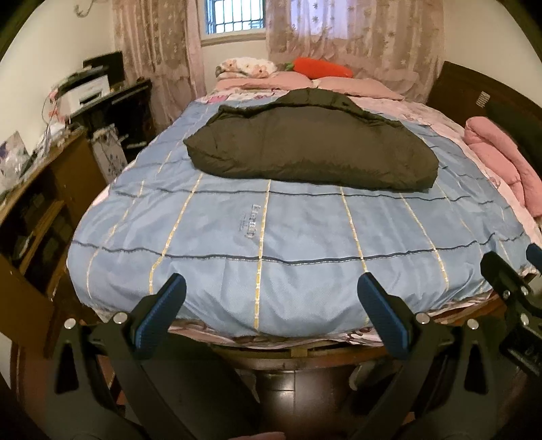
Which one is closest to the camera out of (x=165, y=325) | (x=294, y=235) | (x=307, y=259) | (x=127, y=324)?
(x=127, y=324)

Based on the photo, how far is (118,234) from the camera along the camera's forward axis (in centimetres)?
32.3

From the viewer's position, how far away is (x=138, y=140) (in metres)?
1.58

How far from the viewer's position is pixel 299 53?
51.34 inches

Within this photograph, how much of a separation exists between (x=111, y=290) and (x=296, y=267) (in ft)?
0.97

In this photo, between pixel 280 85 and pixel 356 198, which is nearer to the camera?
pixel 356 198

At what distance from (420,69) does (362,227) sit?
201.9cm

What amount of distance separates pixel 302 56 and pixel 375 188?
4.990ft

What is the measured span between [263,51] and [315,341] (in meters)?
1.89

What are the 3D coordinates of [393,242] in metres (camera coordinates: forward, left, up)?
(0.311, -0.210, -0.048)

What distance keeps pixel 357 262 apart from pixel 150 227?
35.8cm

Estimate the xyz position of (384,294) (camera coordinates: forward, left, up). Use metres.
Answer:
(0.086, -0.056, -0.039)

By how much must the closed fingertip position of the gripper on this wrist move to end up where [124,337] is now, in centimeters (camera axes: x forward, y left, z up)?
(-7.7, 5.5, -1.2)

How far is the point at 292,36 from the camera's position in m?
1.19

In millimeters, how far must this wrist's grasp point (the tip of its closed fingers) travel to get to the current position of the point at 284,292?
146

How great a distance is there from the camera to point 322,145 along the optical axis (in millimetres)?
413

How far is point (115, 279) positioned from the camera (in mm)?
251

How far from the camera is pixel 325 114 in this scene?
46.0 centimetres

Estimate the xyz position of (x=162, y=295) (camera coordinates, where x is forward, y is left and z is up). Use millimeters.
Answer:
(86, 54, -40)

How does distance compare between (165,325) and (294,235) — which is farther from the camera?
(294,235)

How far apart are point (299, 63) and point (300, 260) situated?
5.287ft

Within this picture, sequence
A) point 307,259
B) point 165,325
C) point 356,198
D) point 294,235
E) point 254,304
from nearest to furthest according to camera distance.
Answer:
1. point 165,325
2. point 254,304
3. point 307,259
4. point 294,235
5. point 356,198

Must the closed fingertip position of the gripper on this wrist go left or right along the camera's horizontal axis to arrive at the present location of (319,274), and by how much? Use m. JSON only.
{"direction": "right", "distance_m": 0.068}

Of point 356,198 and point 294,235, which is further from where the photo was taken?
point 356,198

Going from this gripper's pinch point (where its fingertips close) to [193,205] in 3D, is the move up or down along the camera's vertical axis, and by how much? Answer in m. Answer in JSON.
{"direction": "up", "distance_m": 0.052}

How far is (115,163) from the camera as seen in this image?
1.21m

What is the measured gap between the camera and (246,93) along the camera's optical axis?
1.10 metres
